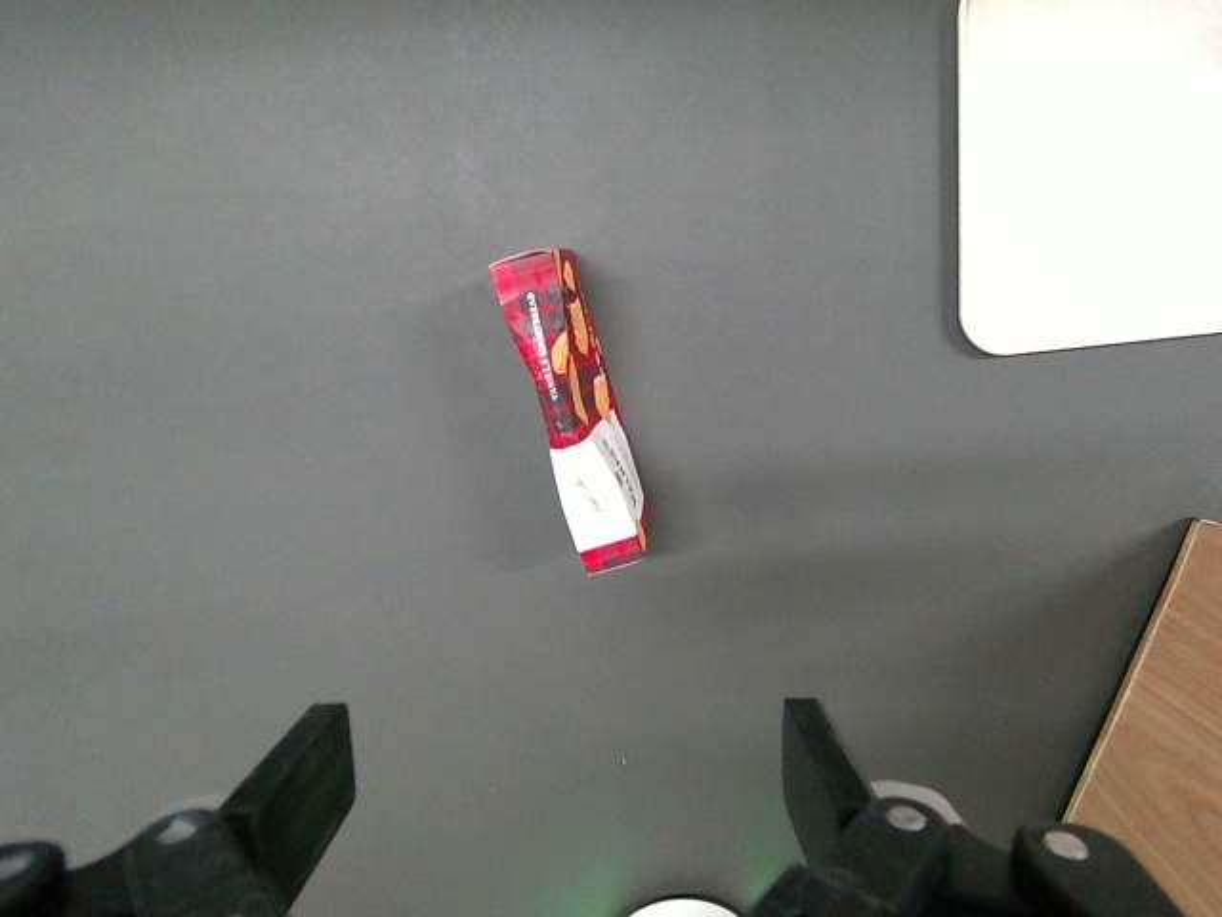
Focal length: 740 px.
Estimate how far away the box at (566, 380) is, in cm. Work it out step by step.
Physical size ≈ 21.3 cm
Opposite edges: (528, 253), (622, 564)
Size in pixels = √((622 - 528)² + (564 - 253)²) = 325 px
Depth = focal length × physical size / size in pixels = 740 × 21.3 / 325 = 48.5 cm
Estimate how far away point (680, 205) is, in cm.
53.6
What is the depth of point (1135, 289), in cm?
53.8
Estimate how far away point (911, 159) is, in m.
0.524
